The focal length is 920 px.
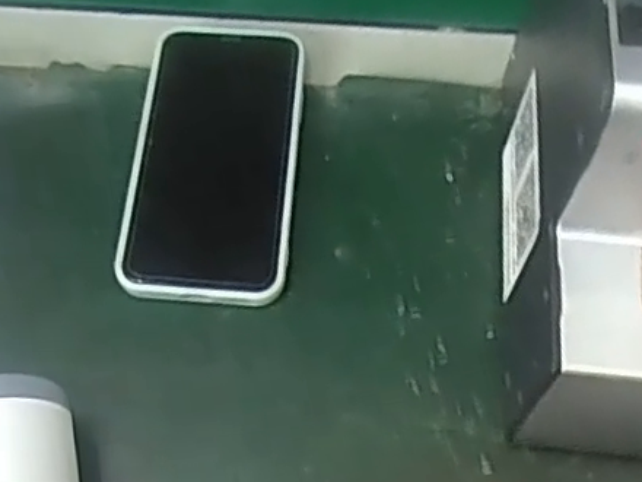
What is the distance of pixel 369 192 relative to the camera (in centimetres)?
42.5

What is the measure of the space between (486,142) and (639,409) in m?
0.156

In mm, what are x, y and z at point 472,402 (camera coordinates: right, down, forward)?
(61, 66, 377)

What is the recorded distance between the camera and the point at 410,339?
1.277 feet

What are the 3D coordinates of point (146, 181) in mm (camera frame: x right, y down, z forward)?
(-80, -27, 415)

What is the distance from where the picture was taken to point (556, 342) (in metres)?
0.306

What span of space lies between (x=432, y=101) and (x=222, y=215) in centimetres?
12.2

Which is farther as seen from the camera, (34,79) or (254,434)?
(34,79)

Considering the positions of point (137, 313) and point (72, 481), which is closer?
point (72, 481)

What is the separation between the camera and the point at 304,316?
1.291ft

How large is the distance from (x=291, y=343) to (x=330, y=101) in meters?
0.127

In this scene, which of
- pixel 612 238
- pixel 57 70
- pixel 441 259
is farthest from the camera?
pixel 57 70

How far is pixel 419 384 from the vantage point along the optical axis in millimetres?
379

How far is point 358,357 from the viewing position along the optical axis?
38.4 cm

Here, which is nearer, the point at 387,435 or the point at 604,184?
the point at 604,184

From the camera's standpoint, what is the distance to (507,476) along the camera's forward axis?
0.364 m

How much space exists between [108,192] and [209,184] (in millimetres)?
46

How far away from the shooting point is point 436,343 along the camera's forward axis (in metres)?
0.389

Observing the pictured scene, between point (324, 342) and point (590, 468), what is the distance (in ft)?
0.378

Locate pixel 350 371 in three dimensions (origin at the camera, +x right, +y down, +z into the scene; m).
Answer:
(0.012, 0.054, 0.381)

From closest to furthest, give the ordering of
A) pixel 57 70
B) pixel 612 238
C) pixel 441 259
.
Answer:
pixel 612 238 → pixel 441 259 → pixel 57 70

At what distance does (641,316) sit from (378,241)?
0.130m

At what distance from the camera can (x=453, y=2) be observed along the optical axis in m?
0.824
